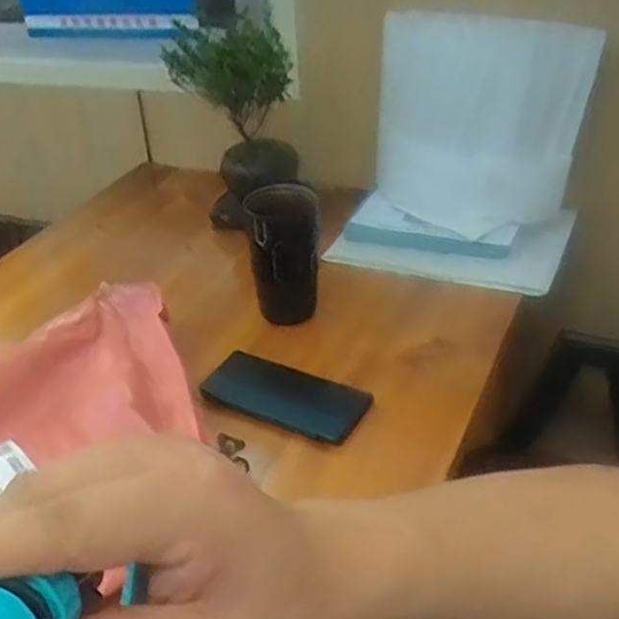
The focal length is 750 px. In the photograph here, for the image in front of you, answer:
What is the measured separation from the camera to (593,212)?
1.272 metres

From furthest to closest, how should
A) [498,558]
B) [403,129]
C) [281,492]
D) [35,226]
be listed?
[35,226] > [403,129] > [281,492] > [498,558]

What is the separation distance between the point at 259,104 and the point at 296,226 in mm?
199

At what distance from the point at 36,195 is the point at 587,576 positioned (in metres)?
1.347

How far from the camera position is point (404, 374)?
0.825 m

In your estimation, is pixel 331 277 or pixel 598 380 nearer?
pixel 331 277

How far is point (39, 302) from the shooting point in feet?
5.066

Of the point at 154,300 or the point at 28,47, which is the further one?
the point at 28,47

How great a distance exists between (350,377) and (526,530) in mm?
477

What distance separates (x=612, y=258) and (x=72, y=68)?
1.019m

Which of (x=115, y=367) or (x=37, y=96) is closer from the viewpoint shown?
(x=115, y=367)

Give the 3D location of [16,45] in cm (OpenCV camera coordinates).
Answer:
(-52.7, -47.6, 133.9)

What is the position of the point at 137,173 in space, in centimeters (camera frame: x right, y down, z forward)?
(-31.1, -24.4, 134.5)

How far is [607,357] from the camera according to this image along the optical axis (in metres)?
1.080

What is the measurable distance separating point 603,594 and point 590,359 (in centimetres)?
75.7

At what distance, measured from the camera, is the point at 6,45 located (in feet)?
4.419

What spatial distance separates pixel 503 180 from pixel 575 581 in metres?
0.774

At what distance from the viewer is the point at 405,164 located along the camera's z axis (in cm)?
106.3

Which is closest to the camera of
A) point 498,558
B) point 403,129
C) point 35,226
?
point 498,558

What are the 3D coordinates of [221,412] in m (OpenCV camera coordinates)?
(-0.088, 0.103, 0.745)

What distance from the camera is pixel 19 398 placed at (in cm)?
73.5

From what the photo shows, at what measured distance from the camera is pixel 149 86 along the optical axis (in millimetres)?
1216

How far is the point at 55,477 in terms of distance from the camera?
0.748ft
